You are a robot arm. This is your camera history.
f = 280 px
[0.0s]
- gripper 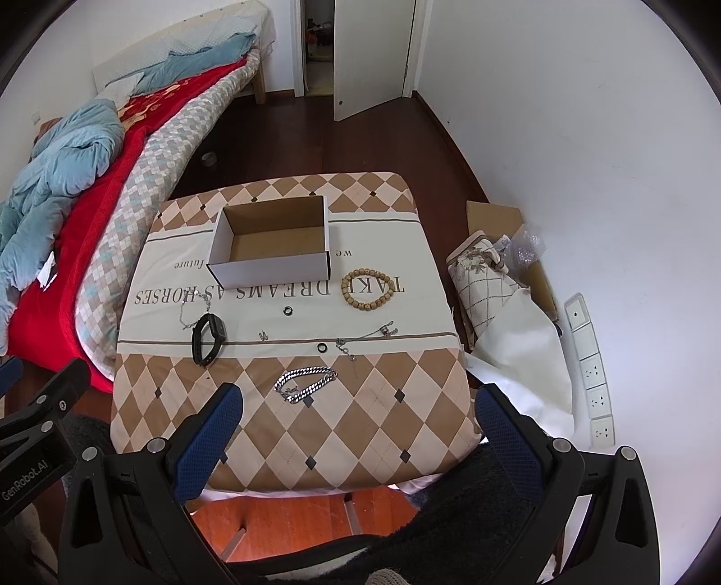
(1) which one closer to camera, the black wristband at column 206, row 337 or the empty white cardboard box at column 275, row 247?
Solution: the black wristband
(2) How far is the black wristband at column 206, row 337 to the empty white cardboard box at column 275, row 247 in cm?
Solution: 19.3 centimetres
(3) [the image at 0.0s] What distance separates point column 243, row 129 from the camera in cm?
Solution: 148.4 centimetres
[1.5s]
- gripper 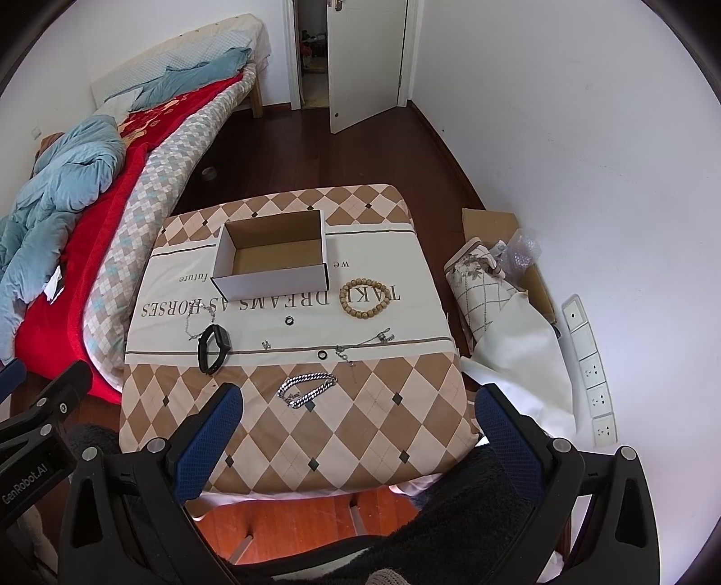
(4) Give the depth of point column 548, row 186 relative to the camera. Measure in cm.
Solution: 69.5 centimetres
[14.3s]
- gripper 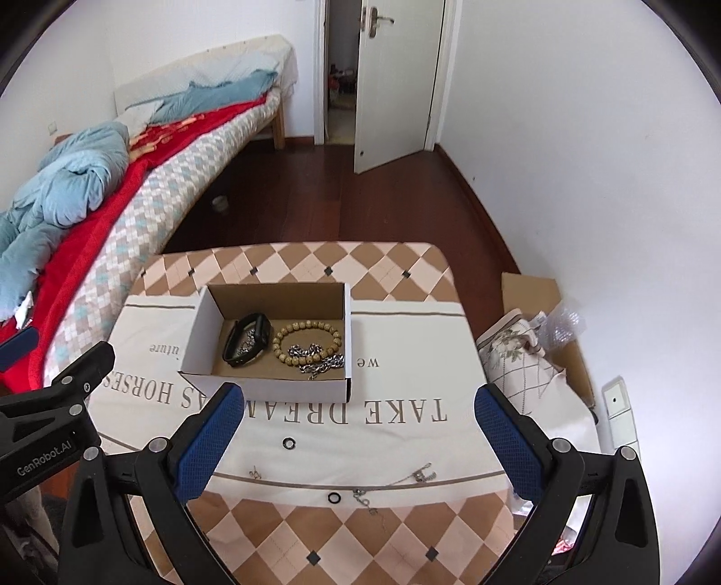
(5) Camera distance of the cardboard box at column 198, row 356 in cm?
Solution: 28.3 centimetres
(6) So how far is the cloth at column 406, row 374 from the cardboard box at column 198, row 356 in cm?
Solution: 25.1 centimetres
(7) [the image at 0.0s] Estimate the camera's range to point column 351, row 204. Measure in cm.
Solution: 51.7 centimetres
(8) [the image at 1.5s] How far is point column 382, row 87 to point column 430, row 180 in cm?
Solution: 99.7 centimetres
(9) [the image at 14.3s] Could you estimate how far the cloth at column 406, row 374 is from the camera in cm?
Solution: 33.3 centimetres
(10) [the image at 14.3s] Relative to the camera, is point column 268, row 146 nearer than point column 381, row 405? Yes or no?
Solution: no
